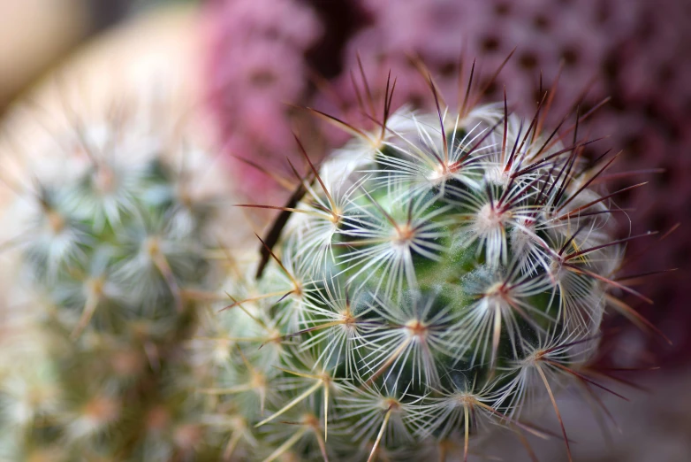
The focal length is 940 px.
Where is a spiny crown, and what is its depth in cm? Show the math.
Position in the image: (426, 287)
Edges: (235, 432), (603, 156)
Apparent size = sqrt((603 - 235)^2 + (432 - 156)^2) = 460 px
True size: about 4.2 cm
Depth = focal length * true size / apparent size = 940 * 4.2 / 460 = 8.6 cm
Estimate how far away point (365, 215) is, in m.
0.09
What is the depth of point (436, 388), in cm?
8.4
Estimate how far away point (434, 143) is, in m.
0.09
